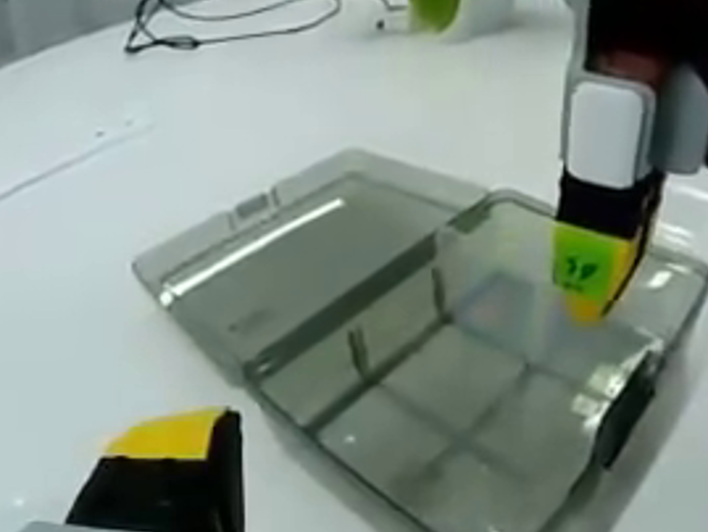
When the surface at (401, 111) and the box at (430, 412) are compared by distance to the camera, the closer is the box at (430, 412).
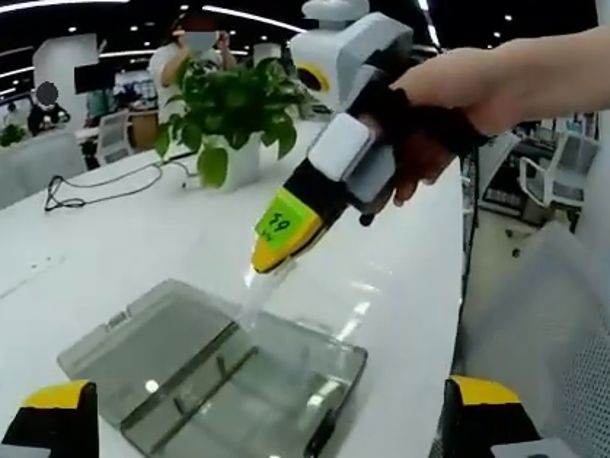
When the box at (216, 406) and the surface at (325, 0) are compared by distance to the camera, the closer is the surface at (325, 0).
